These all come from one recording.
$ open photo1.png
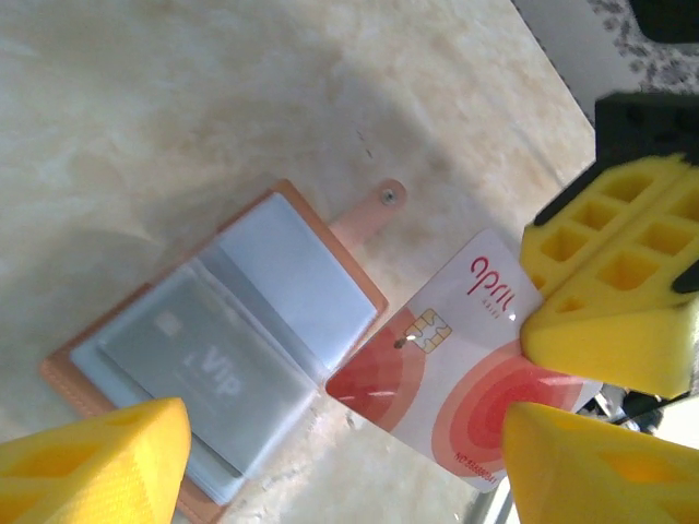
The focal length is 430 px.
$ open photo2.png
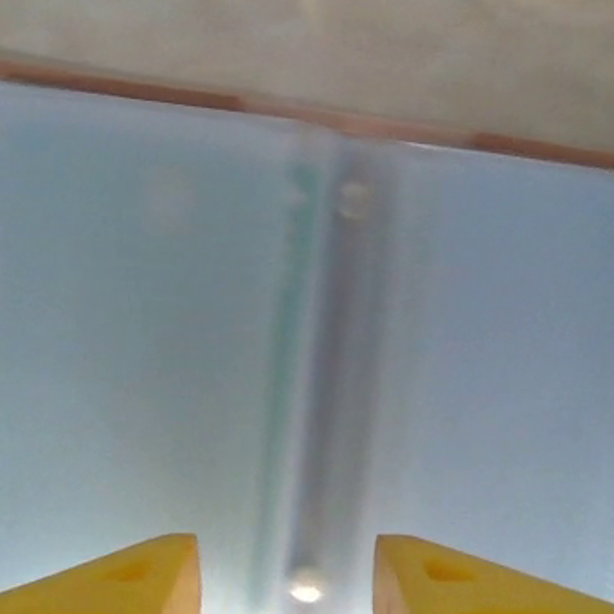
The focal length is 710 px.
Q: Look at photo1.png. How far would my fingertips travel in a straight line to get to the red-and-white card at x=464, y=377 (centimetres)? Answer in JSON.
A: {"answer_cm": 3.7}
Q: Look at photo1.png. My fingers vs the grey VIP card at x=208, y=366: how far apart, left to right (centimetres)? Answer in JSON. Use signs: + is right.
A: {"right_cm": -6.5}
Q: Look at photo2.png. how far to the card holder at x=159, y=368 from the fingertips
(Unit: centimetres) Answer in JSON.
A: {"answer_cm": 4.7}
